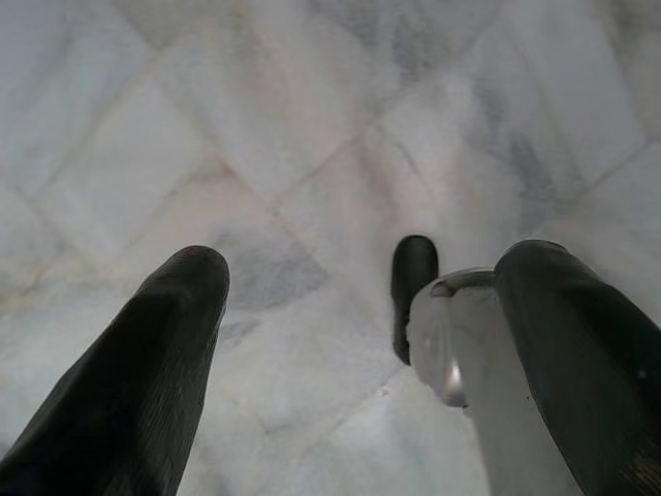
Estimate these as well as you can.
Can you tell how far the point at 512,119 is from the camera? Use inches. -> around 22.7 in
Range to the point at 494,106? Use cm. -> around 57.4 cm
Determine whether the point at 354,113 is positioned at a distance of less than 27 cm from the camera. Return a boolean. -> false
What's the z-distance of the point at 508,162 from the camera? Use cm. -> around 58.5 cm
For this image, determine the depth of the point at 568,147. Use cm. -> around 58.3 cm
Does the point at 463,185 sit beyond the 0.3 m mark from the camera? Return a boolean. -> true
